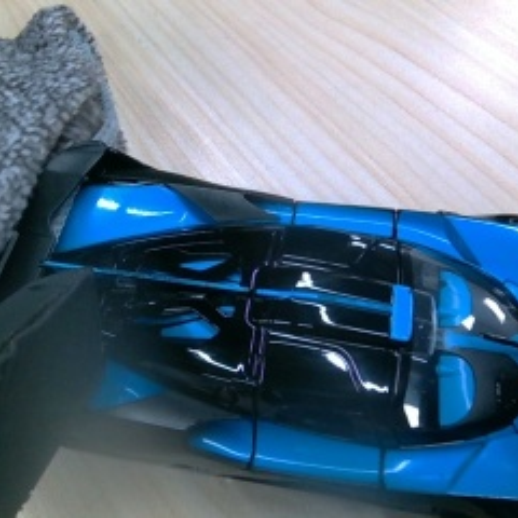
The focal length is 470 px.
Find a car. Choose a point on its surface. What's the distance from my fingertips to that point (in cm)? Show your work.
Where the fingertips would meet: pixel (319, 285), depth ≈ 11.2 cm
Car: pixel (324, 329), depth ≈ 9.0 cm
Forward = object depth - fingertip depth = 9.0 - 11.2 = -2.2 cm
Right of the fingertips ≈ -0.1 cm
Down from the fingertips ≈ 0.7 cm
Straight-line distance = √(forward² + right² + down²) = √((-2.2)² + (-0.1)² + 0.7²) = 2.3 cm
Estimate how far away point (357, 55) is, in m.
0.179
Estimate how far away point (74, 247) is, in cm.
10.8
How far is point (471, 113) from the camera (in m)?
0.162
